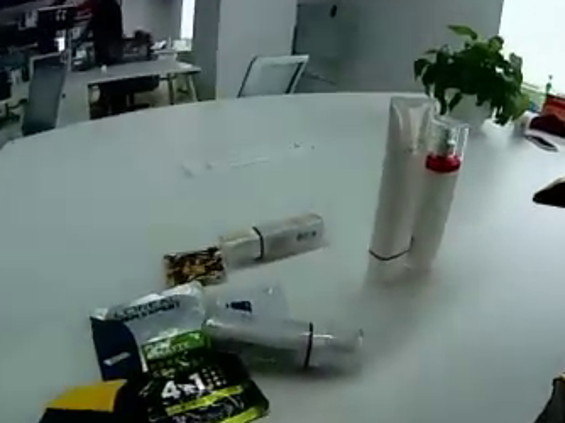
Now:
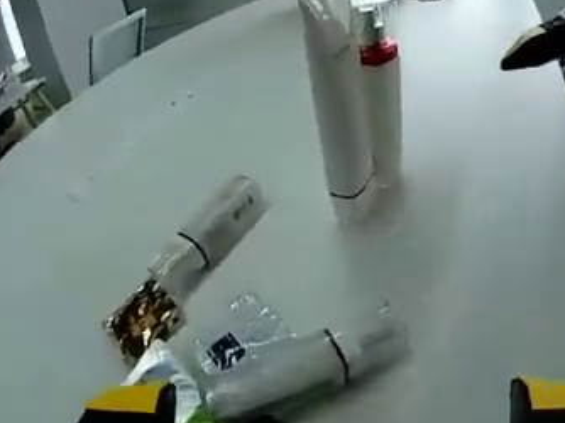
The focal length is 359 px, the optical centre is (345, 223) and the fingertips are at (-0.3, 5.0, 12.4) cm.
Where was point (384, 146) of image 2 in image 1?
[426, 236]
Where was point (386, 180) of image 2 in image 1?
[417, 262]
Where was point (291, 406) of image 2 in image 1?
[257, 360]
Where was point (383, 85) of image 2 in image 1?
[440, 189]
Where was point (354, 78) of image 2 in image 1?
[415, 175]
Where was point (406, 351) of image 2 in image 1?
[358, 370]
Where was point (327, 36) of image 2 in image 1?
[401, 135]
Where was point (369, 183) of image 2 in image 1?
[401, 256]
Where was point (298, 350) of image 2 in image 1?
[284, 325]
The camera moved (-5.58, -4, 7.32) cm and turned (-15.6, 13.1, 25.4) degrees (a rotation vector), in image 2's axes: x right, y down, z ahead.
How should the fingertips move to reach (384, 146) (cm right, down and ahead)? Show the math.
Match in image 1: (426, 236)
Lens distortion: small
With the camera's turn undone = (426, 236) rotated by (15.6, -13.1, -25.4) degrees = (322, 121)
Shift in x = 322 - 384 = -62 px
Pixels from centre = 322 - 345 = -23 px
Depth = (focal length · move right - pixels from centre · move ahead) / shift = (359 · (-5.58) - (-23) · 7.32) / (-62) = (-2003.22 - (-168.36)) / (-62) = -1834.86 / (-62) = 29.6 cm
Right of the camera = (x - centre x) · depth / focal length = (384 - 345) · 29.6 / 359 = 3.2 cm
Down from the camera = (y - centre y) · depth / focal length = (146 - 223) · 29.6 / 359 = -6.3 cm
Offset = (right, down, depth) - fingertips = (3.2, -6.3, 29.6) - (-0.3, 5.0, 12.4) = (3.5, -11.3, 17.2) cm
Is that point where the fingertips would close? no
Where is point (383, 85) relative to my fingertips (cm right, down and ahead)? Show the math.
Match in image 1: (440, 189)
Lens distortion: small
With the camera's turn undone = (440, 189) rotated by (15.6, -13.1, -25.4) degrees = (315, 68)
Shift in x = 315 - 383 = -68 px
Pixels from centre = 315 - 345 = -30 px
Depth = (focal length · move right - pixels from centre · move ahead) / shift = (359 · (-5.58) - (-30) · 7.32) / (-68) = (-2003.22 - (-219.6)) / (-68) = -1783.62 / (-68) = 26.2 cm
Right of the camera ≈ 2.9 cm
Down from the camera ≈ -10.6 cm
Offset = (right, down, depth) - fingertips = (2.9, -10.6, 26.2) - (-0.3, 5.0, 12.4) = (3.2, -15.6, 13.8) cm
Is that point where the fingertips would close? no
